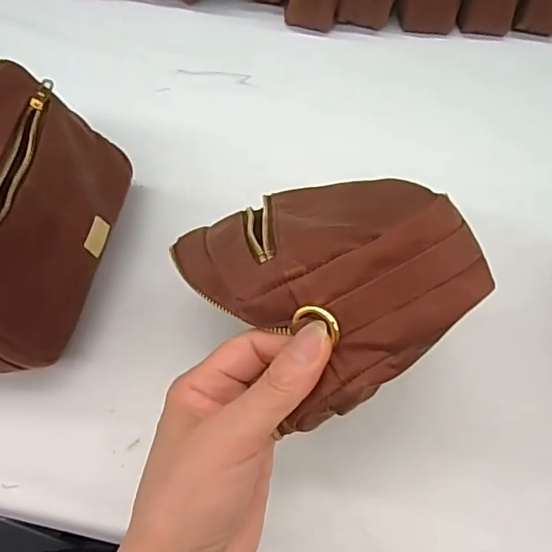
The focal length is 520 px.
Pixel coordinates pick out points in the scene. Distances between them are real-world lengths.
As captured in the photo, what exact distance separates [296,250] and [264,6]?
19.28 inches

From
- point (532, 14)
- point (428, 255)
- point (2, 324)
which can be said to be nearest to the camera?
point (428, 255)

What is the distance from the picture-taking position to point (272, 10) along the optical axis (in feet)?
2.04

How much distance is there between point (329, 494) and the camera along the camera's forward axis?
1.028 feet

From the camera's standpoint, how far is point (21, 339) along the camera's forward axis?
316 mm

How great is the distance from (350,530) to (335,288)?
0.17 meters

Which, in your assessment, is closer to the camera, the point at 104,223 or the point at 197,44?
the point at 104,223

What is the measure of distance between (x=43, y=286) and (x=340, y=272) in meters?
0.20

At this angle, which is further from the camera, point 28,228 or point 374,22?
point 374,22

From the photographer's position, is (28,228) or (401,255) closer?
(401,255)

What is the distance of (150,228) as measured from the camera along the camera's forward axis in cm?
41.7

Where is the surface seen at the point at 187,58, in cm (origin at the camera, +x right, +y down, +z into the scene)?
(-9.1, -22.5, 55.9)

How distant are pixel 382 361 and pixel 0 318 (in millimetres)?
220

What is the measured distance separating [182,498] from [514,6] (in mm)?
591

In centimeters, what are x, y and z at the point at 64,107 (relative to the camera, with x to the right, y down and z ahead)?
(-14.8, -11.8, 38.2)

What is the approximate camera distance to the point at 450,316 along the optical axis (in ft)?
0.71

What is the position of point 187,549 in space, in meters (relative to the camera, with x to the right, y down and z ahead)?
(-0.034, 0.106, 0.197)

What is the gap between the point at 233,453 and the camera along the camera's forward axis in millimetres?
205

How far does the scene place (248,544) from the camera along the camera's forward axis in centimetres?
22.2

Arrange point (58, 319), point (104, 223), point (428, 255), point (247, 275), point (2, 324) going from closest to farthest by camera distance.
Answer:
point (428, 255), point (247, 275), point (2, 324), point (58, 319), point (104, 223)

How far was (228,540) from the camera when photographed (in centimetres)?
20.8

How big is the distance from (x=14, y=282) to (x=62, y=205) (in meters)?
0.06

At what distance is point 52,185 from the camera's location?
338mm
